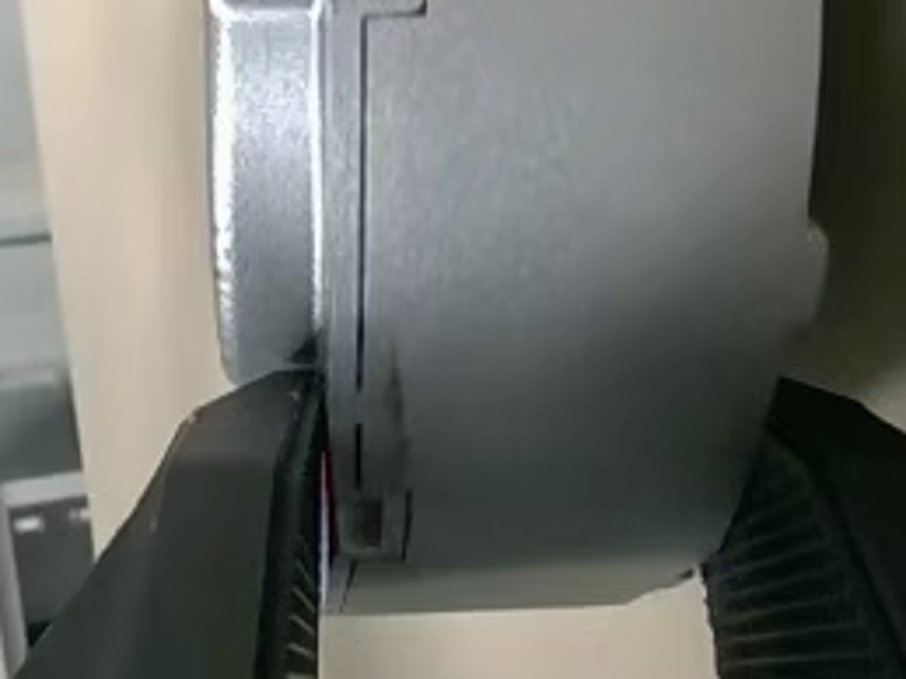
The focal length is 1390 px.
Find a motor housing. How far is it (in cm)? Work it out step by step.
Position in the image: (554, 12)
Edges: (207, 14), (819, 18)
Apparent span = √((819 − 207)² + (18 − 14)²) = 612 px
Physical span ≈ 3.5 cm
Depth = focal length × physical span / apparent span = 1390 × 3.5 / 612 = 7.9 cm
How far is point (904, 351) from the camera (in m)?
0.103
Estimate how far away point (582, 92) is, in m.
0.074
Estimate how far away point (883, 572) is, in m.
0.068
